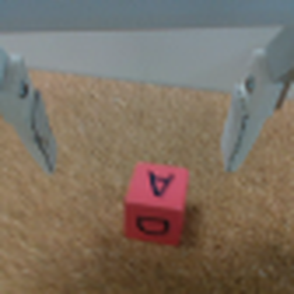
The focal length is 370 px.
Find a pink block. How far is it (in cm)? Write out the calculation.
Pixel: (155, 204)
Endpoints: (151, 239), (159, 165)
Size in pixels = √((159 - 151)² + (239 - 165)²) = 74 px
Real size ≈ 4.4 cm
Depth = focal length × real size / size in pixels = 370 × 4.4 / 74 = 22.0 cm
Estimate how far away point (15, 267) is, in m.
0.211
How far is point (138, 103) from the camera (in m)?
0.342
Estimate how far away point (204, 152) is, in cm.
29.5
